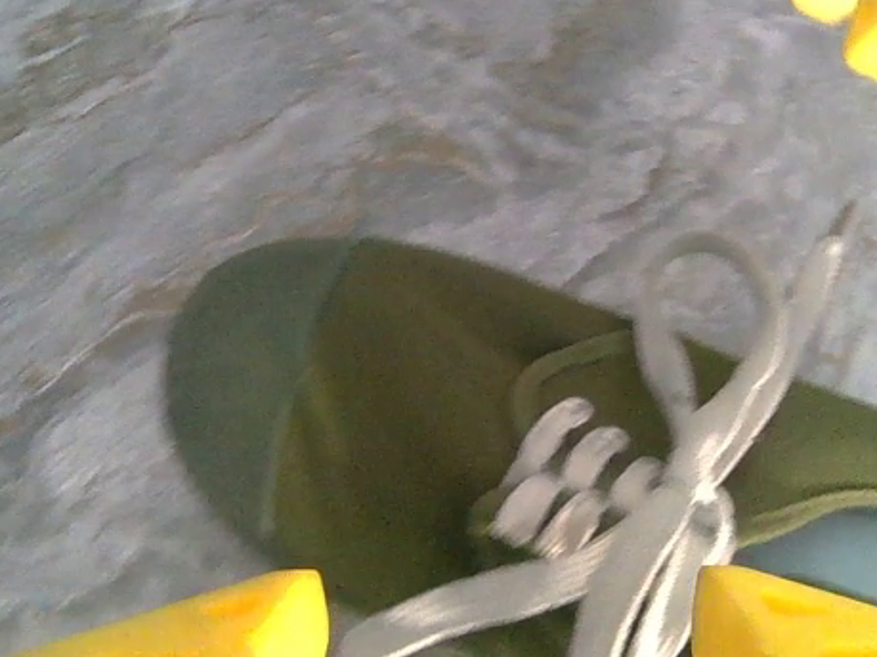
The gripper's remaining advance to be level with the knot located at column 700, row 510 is 2.2 in.
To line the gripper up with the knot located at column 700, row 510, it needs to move 1.6 in to the right.
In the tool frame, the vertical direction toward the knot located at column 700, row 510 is down.
